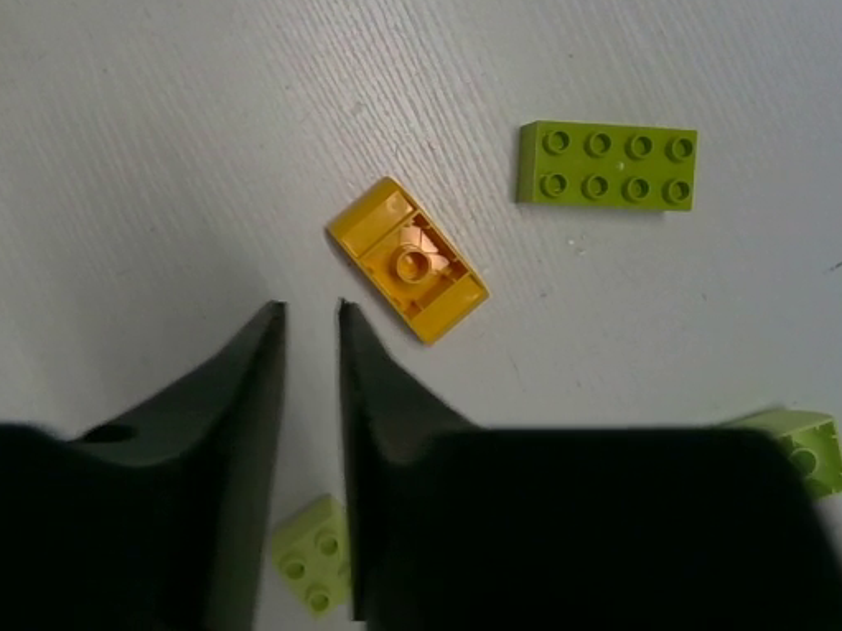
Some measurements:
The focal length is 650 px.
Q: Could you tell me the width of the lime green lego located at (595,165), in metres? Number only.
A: 0.03
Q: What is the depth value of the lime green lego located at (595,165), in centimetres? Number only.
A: 24
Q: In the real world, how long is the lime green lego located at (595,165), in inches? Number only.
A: 3
